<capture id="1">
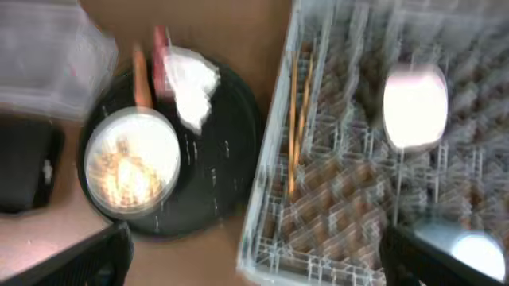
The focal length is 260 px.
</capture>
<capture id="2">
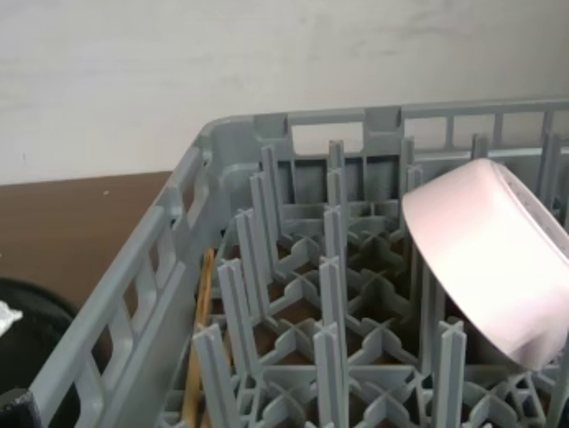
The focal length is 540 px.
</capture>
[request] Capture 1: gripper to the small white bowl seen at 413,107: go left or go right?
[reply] right
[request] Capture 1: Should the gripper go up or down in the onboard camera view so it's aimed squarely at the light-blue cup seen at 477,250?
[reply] down
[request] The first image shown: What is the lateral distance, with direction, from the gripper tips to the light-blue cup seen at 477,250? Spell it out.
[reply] right two hundred eighty-one millimetres
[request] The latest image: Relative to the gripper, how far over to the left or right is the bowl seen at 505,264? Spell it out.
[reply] right one hundred two millimetres
